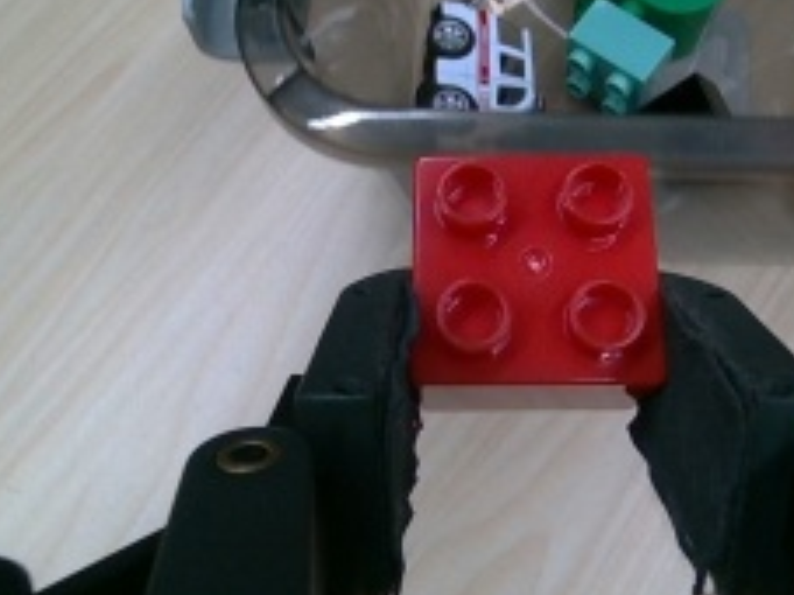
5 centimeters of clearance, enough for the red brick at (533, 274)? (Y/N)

Y

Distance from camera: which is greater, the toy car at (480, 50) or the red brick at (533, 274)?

toy car

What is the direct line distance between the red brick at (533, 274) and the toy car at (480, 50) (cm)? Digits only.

17.3

